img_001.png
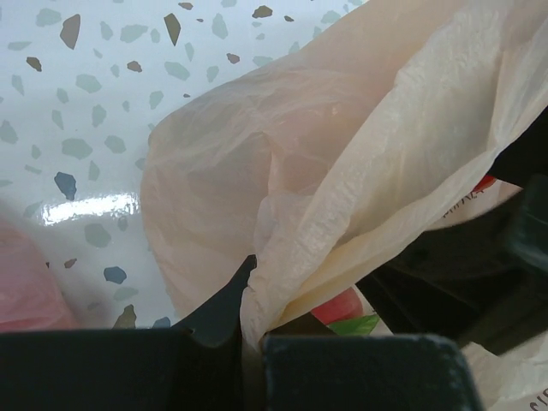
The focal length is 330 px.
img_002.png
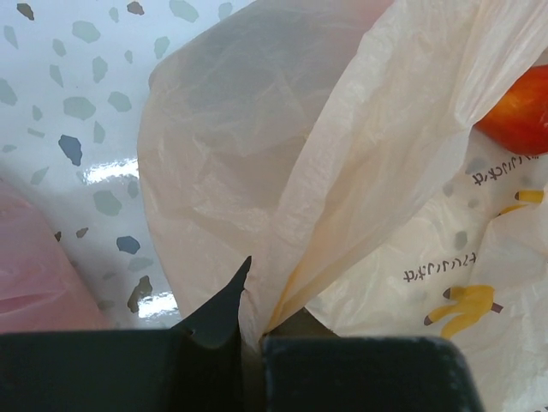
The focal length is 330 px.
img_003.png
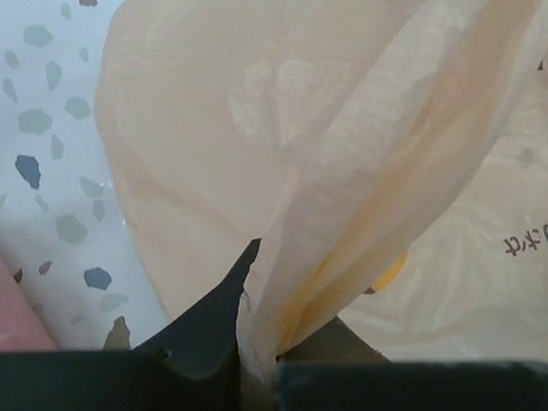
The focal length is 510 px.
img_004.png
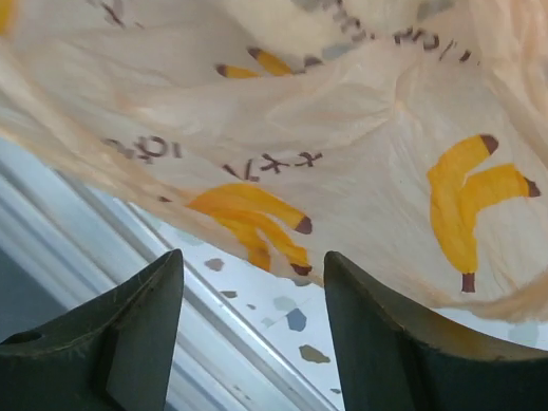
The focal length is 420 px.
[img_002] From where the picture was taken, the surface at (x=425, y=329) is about 25.3 centimeters away.
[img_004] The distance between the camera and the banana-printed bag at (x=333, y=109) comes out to 17.9 centimeters.
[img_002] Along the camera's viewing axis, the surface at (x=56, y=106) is 21.8 centimeters out.
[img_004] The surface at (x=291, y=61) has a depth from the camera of 18.9 centimeters.
